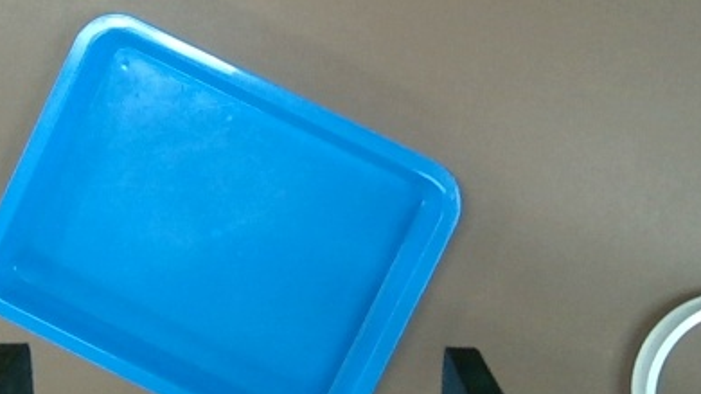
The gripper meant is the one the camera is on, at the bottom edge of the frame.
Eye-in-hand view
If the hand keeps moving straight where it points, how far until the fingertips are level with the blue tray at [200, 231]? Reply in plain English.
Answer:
Looks like 41.3 cm.
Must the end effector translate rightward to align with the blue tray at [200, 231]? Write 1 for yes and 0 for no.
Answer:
0
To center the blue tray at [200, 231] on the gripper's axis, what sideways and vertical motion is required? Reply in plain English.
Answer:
Move 5.7 cm to the left and 6.6 cm down.
